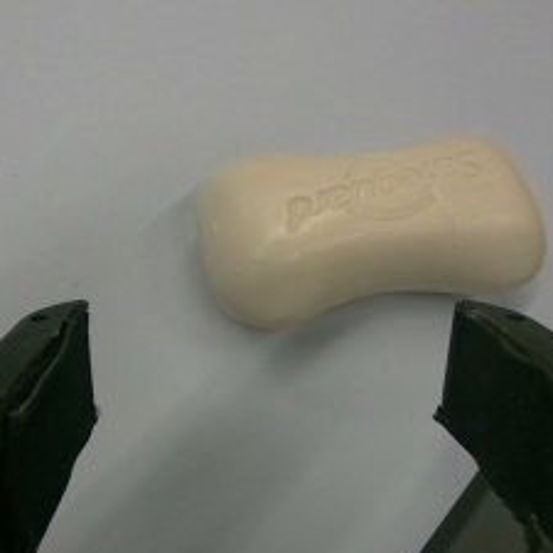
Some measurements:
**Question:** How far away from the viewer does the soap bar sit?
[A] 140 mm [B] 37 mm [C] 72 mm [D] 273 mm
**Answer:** [A]

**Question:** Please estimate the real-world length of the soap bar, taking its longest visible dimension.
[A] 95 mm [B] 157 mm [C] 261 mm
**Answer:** [A]

